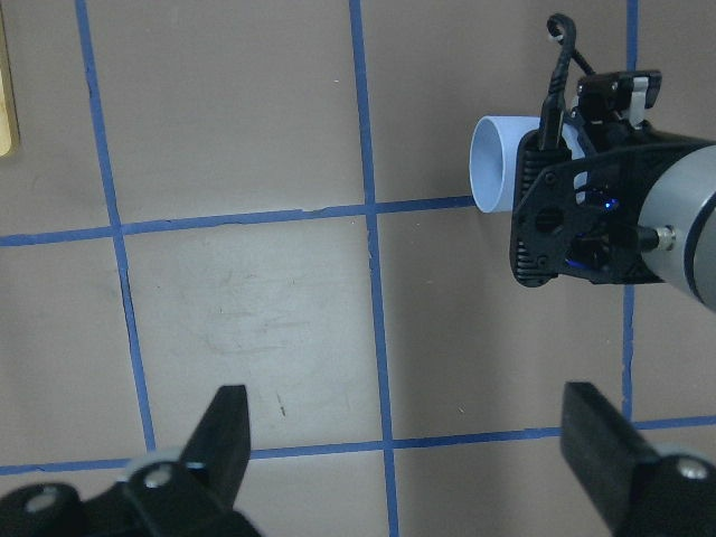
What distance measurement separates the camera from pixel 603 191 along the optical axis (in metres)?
0.27

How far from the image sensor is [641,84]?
306 millimetres

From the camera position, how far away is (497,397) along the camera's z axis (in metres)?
0.52

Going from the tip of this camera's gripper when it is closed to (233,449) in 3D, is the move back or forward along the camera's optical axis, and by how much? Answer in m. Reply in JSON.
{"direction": "back", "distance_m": 0.031}

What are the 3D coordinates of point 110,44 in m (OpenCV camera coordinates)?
(-0.226, -0.196, 0.459)

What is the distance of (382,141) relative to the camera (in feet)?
1.55

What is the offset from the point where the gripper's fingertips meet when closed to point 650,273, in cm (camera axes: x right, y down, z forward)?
(13.5, -3.5, 11.2)

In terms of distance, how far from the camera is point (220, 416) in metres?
0.12

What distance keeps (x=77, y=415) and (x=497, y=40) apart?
53.5 centimetres

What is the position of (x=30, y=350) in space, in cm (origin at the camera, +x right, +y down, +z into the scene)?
(-32.9, 8.2, 50.9)

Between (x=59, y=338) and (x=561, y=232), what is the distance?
47.1 centimetres

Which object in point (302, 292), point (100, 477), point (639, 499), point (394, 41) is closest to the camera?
point (639, 499)

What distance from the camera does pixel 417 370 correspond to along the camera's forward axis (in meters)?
0.51

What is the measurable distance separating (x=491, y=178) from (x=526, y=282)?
179mm

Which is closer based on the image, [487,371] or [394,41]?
[394,41]

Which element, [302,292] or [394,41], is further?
[302,292]

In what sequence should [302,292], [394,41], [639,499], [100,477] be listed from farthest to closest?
[100,477] → [302,292] → [394,41] → [639,499]

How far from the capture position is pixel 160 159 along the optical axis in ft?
1.56

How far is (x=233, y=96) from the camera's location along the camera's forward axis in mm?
466

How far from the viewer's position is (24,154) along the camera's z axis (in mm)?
475

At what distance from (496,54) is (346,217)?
7.70 inches

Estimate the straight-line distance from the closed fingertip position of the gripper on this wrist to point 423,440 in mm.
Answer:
392

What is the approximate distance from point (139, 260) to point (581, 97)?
0.40 meters

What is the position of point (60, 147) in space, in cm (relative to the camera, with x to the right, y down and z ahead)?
(-27.8, -10.9, 47.4)

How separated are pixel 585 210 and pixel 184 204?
35.5cm

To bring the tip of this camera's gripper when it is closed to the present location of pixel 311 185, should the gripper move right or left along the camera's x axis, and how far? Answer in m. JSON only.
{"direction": "left", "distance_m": 0.062}
